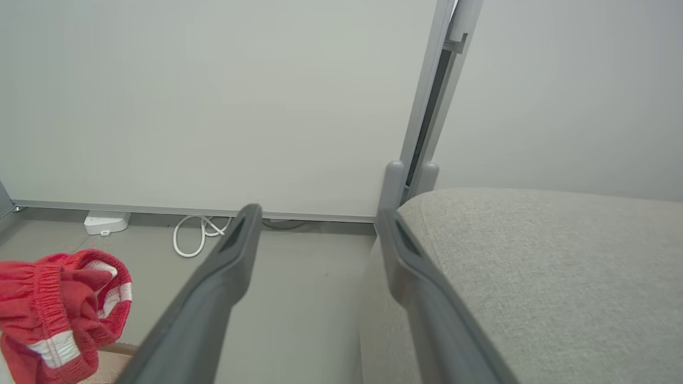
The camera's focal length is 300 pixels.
The nearer to the camera, of the surface at (115, 202) and the surface at (552, 41), is the surface at (552, 41).
Relative to the camera, the surface at (147, 193) sits at a depth of 67 centimeters.
Of the surface at (643, 117) and the surface at (598, 246), the one in front from the camera's view is the surface at (598, 246).
The camera is separated from the surface at (401, 187) by 71 centimeters.
The distance between the lens and the surface at (427, 107) is 61 centimeters.
